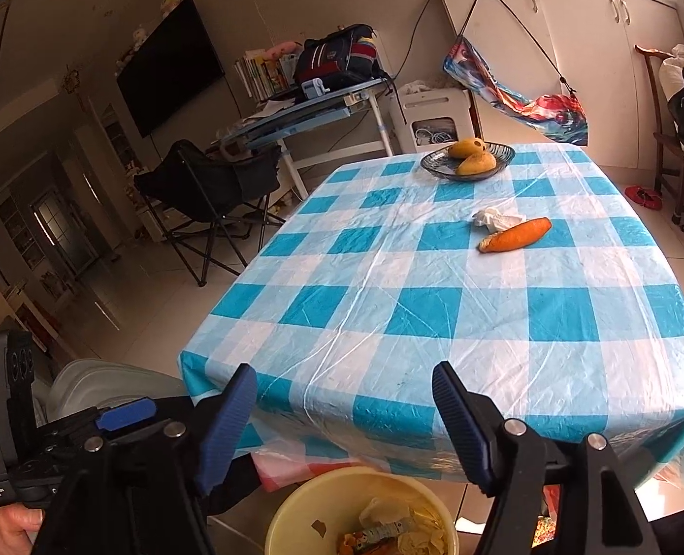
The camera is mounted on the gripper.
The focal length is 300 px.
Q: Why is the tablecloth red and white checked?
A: The tablecloth is actually blue and white checked, not red and white.
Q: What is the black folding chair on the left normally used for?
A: It is normally used for sitting on, and it can be folded up to carry or store.
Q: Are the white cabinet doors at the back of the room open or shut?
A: Shut
Q: Would the crumpled white tissue near column 495, row 218 be more than 360 mm from the camera in this shot?
A: no
Q: Which one is closer up, the checked table near column 443, row 331 or the surface at column 185, row 268?
A: checked table near column 443, row 331
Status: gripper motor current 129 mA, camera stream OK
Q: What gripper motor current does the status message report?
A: The status message reports a gripper motor current of 129 mA.
Q: From this vantage point, how far off is the yellow bin near column 296, row 538 (mm)? Leave out the unit.
A: 278
